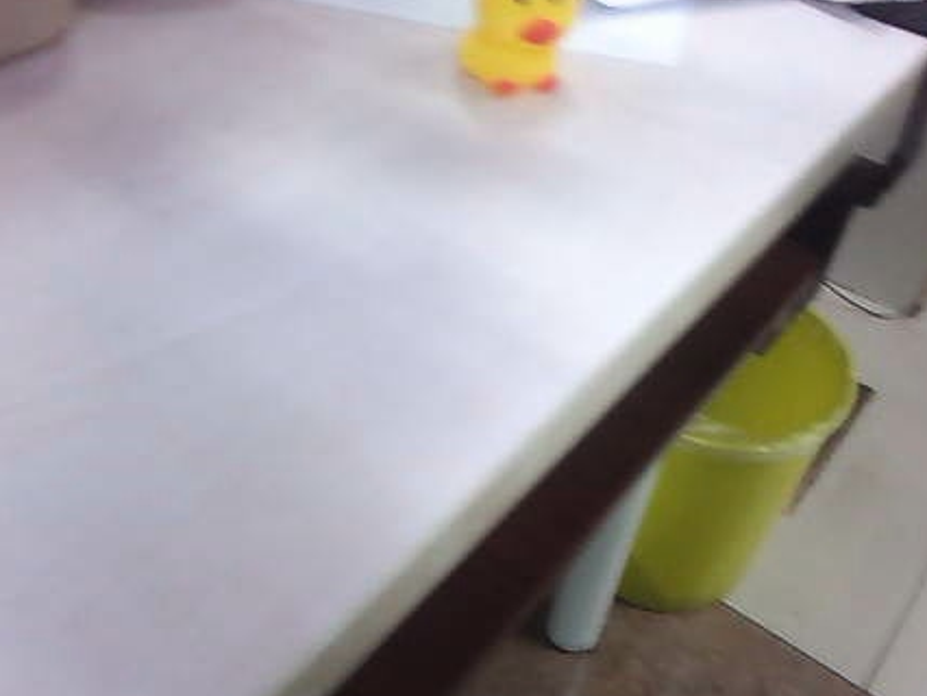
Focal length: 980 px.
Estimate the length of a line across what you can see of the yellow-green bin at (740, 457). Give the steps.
True size ≈ 34.4 cm
Edge pixels: (643, 605), (829, 324)
Apparent size = √((829 − 643)² + (605 − 324)²) = 337 px
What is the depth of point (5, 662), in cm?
19.2
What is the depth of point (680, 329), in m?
0.30
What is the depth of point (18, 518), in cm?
21.6
